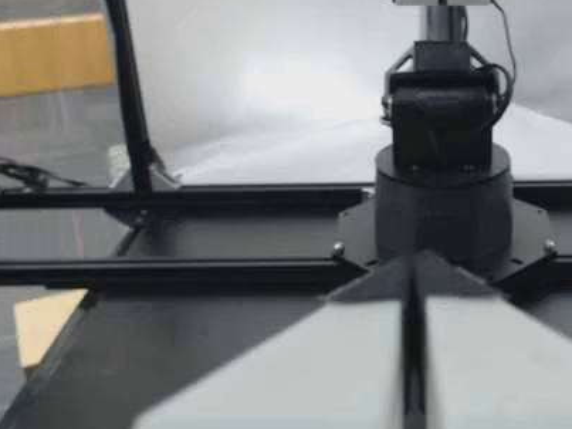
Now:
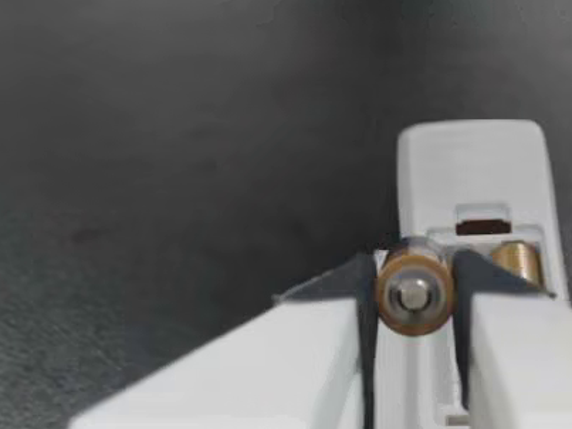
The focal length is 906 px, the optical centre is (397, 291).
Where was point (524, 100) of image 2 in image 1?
out of view
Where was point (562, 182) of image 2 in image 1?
out of view
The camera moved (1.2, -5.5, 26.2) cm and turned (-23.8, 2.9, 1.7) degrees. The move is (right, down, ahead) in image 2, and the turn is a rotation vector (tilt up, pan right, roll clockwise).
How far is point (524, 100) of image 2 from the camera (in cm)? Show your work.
In image 1: out of view, so can't triangulate
Depth ≈ 31.6 cm
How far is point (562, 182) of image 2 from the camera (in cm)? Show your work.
In image 1: out of view, so can't triangulate
Depth ≈ 29.2 cm
